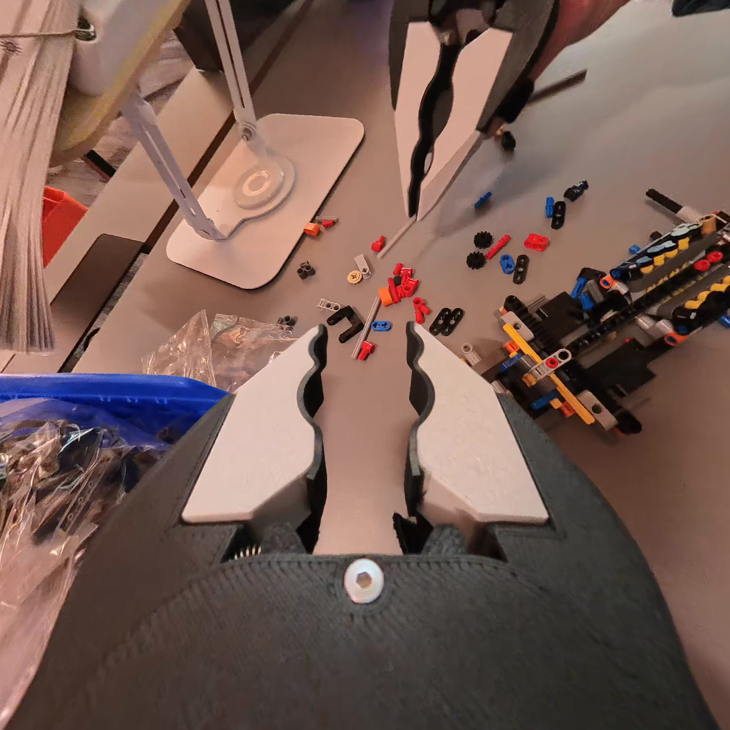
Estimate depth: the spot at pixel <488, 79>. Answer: 0.169 m
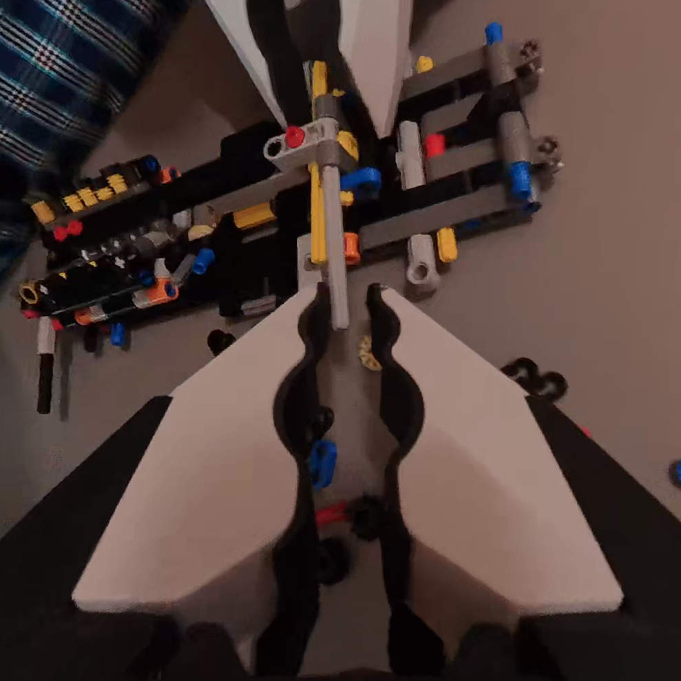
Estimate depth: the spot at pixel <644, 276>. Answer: 0.145 m
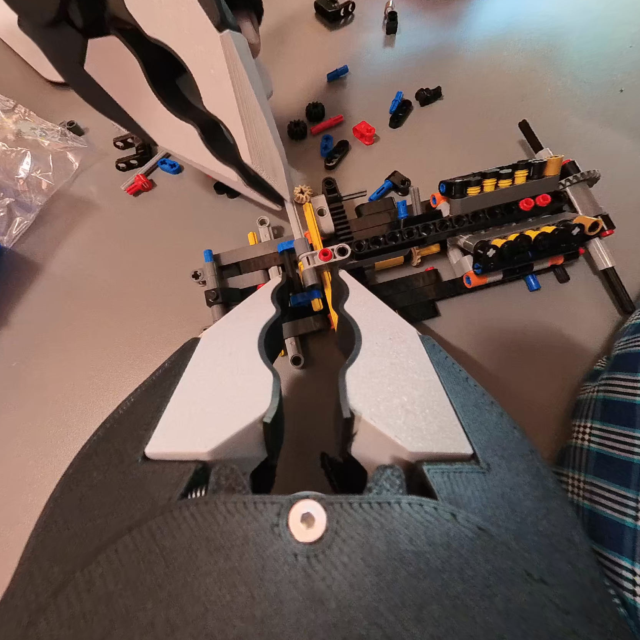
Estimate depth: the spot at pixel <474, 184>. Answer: 0.152 m
